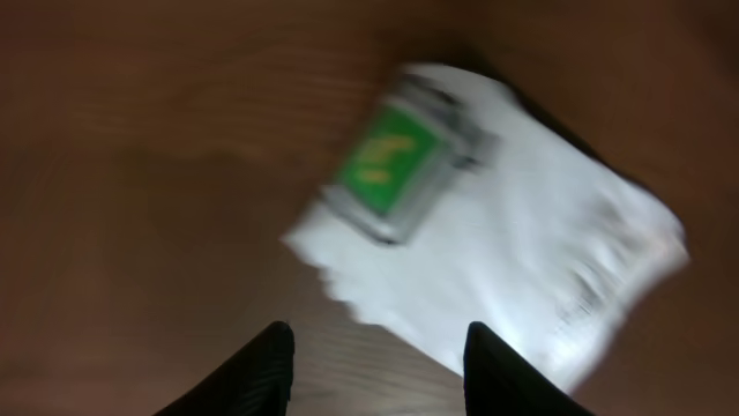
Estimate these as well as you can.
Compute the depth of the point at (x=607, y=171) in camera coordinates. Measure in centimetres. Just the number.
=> 27.5
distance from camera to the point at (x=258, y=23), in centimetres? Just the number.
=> 31.4
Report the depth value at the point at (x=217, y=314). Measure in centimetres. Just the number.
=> 31.0
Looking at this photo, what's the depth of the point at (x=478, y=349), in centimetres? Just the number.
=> 8.2
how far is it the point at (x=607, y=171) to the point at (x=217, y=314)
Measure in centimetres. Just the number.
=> 32.5
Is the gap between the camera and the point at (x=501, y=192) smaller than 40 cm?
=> Yes.
